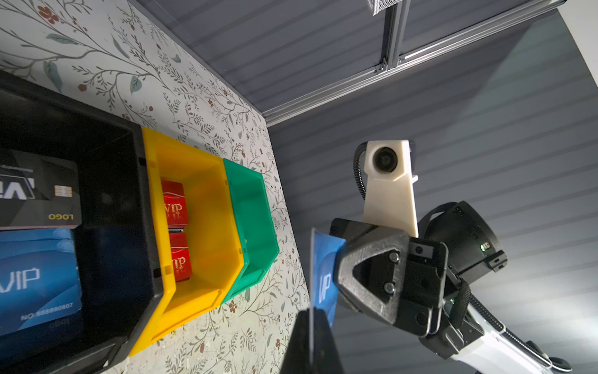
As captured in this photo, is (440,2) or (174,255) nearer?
(174,255)

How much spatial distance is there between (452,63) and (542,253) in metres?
0.567

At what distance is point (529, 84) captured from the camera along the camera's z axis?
64.0cm

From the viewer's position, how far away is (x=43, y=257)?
177mm

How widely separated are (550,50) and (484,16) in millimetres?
204

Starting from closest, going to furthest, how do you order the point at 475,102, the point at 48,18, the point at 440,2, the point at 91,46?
the point at 48,18, the point at 91,46, the point at 440,2, the point at 475,102

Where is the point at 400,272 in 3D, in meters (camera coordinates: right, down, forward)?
(0.077, 0.060, 0.172)

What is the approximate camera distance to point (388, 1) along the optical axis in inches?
14.58

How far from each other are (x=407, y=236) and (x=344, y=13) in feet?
1.753

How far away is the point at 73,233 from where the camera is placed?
0.205 meters

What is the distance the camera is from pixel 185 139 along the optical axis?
1.289ft

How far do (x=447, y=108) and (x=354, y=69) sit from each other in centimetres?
30.8

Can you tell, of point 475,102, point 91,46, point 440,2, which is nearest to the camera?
point 91,46

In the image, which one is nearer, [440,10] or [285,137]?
[440,10]

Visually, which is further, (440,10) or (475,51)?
(475,51)

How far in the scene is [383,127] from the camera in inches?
29.58

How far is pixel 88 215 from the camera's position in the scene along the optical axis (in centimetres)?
21.1

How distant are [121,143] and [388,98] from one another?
2.438ft

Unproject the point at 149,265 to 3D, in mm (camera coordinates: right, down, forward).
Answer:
(-117, 57, 187)

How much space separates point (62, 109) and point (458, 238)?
338mm

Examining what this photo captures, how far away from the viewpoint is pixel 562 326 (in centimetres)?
57.8

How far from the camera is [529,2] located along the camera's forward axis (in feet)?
2.065

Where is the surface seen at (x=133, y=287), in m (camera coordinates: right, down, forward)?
(-0.130, 0.074, 0.189)
